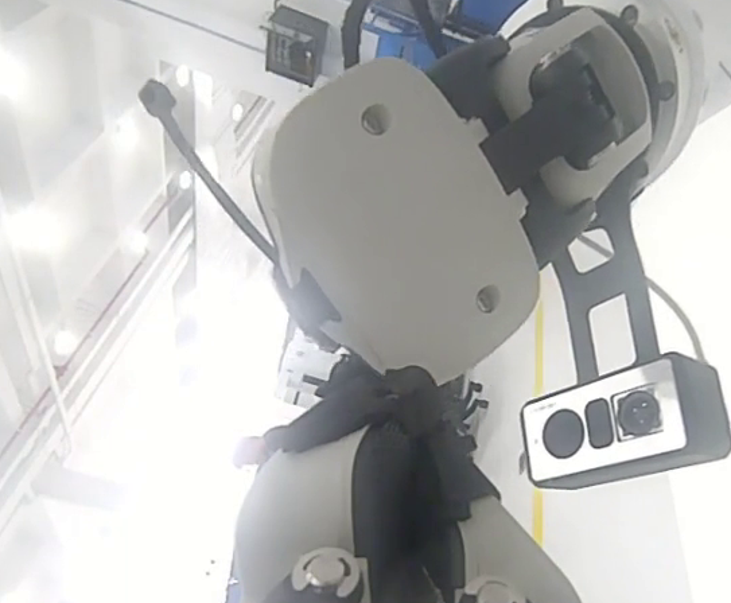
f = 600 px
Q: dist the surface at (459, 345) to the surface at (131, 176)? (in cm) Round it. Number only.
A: 719
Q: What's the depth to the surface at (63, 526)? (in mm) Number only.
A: 5943
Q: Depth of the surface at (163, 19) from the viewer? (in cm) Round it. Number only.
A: 596
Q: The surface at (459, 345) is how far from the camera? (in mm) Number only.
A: 123
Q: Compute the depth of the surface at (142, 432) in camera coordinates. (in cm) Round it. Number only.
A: 635
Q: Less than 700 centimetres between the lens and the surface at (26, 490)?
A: yes
